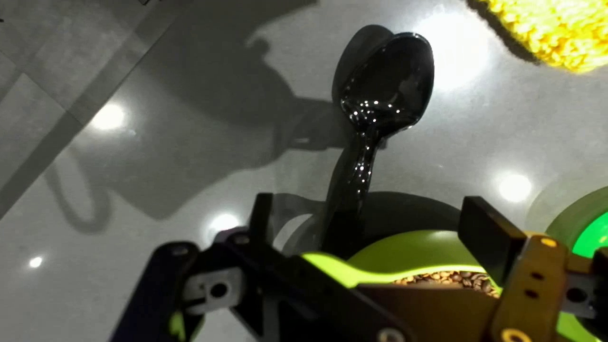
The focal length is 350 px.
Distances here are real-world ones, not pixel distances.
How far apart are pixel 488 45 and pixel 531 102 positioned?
53 mm

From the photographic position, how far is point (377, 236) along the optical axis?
0.963 ft

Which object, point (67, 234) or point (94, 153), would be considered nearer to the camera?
point (94, 153)

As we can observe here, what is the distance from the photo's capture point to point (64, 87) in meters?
1.198

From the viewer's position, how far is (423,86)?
216 mm

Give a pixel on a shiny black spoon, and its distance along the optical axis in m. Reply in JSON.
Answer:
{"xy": [390, 80], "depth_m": 0.218}

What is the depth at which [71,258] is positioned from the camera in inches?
12.71

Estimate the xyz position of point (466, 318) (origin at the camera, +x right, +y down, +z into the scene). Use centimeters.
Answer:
(3.9, 3.6, 8.5)

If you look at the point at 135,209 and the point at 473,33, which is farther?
the point at 135,209

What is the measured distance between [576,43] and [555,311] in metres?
0.199

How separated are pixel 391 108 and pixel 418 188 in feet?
0.253

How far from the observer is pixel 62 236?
0.313 m

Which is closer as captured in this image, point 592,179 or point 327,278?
point 327,278

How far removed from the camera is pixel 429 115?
251 millimetres

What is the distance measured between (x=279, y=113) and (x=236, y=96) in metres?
0.033

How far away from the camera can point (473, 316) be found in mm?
85

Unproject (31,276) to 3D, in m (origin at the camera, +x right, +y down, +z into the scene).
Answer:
(-0.262, 0.101, 0.335)

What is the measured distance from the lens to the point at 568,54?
0.210m
